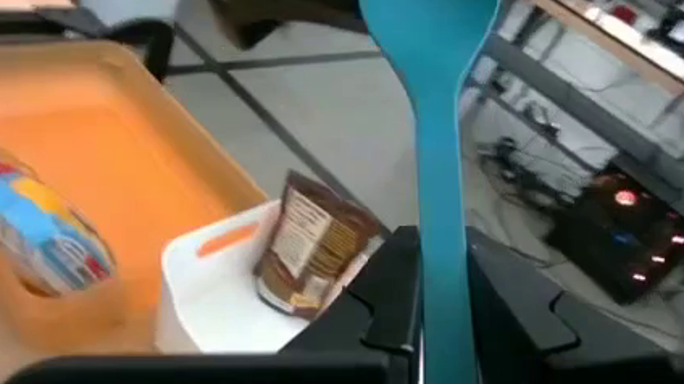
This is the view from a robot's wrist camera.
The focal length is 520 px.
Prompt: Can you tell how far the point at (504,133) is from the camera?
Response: 2.81 m

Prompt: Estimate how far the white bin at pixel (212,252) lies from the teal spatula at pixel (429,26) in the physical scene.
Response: 0.32 m

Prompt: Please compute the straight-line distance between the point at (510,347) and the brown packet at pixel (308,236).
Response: 0.34 m

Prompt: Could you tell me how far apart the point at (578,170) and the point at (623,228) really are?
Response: 0.54 m

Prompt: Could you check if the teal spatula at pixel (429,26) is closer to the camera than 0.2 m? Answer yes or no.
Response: yes

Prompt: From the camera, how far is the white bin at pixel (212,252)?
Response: 0.40 m

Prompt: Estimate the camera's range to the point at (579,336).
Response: 0.06 m

